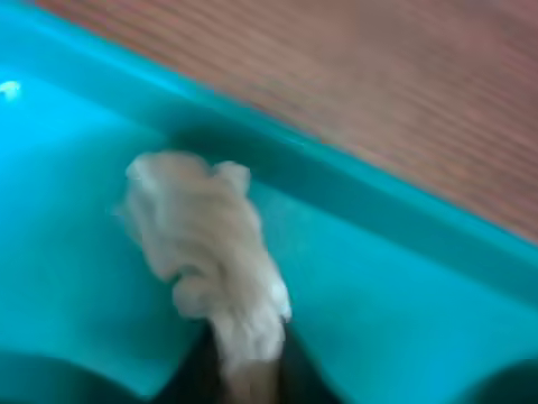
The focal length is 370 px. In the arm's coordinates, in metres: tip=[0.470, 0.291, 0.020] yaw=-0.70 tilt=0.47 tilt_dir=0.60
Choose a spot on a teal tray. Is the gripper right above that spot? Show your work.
Teal tray: pixel (3, 225)
Going straight down, the gripper lands at: (245, 334)
Offset right in the image ≈ -0.072 m
Offset up in the image ≈ 0.027 m
Image right, in the arm's axes = (cos(yaw), sin(yaw)) = (cos(-0.70), sin(-0.70)) = (0.765, -0.644)
Image up, in the arm's axes = (-sin(yaw), cos(yaw)) = (0.644, 0.765)
Move = offset right * image right + offset up * image up = -0.072 * (0.765, -0.644) + 0.027 * (0.644, 0.765) = (-0.038, 0.067) m
Target = tip + move = (0.470, 0.291) + (-0.038, 0.067) = (0.432, 0.358) m
Distance to move = sqrt((-0.038)^2 + 0.067^2) = 0.077 m
Lined up (within 0.02 m)? 0.077 >= 0.02, so no
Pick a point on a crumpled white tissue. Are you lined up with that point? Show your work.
Crumpled white tissue: pixel (205, 253)
Going straight down, the gripper lands at: (245, 334)
Offset right in the image ≈ -0.010 m
Offset up in the image ≈ 0.021 m
Image right, in the arm's axes = (cos(yaw), sin(yaw)) = (cos(-0.70), sin(-0.70)) = (0.765, -0.644)
Image up, in the arm's axes = (-sin(yaw), cos(yaw)) = (0.644, 0.765)
Move = offset right * image right + offset up * image up = -0.010 * (0.765, -0.644) + 0.021 * (0.644, 0.765) = (0.006, 0.023) m
Target = tip + move = (0.470, 0.291) + (0.006, 0.023) = (0.476, 0.314) m
Distance to move = sqrt(0.006^2 + 0.023^2) = 0.024 m
Lined up (within 0.02 m)? 0.024 >= 0.02, so no
